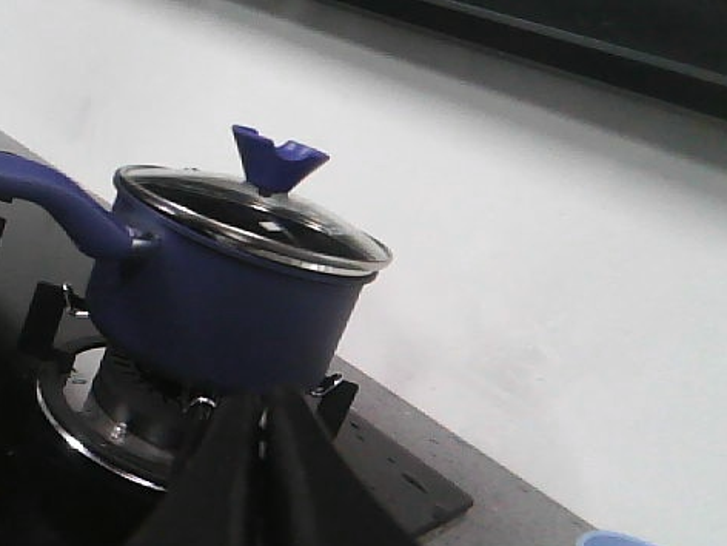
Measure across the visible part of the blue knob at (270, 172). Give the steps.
True span ≈ 3.2 cm
Endpoints: (264, 194), (279, 146)
Apparent span = √((279 − 264)² + (194 − 146)²) = 50 px
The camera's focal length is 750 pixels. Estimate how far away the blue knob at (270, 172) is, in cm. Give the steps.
Depth = focal length × true span / apparent span = 750 × 3.2 / 50 = 48.0 cm
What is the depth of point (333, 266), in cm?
40.2
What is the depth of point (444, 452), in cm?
59.8
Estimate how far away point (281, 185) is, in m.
0.460
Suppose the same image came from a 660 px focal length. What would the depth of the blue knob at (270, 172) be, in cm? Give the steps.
Depth = focal length × true span / apparent span = 660 × 3.2 / 50 = 42.2 cm
